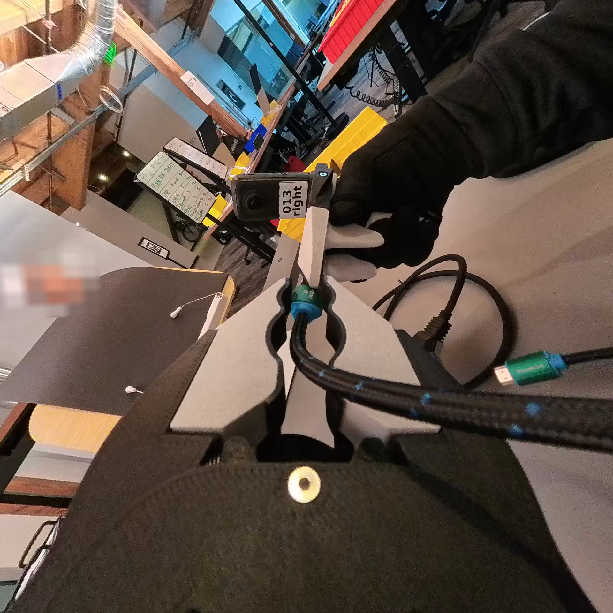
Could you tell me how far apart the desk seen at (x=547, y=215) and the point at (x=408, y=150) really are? Approximately 203 mm.
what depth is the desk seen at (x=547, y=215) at Looks like 284 mm.
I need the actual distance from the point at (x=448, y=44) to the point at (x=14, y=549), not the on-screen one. About 5784 mm.
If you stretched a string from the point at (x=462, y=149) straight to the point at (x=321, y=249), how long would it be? Roughly 154 mm.
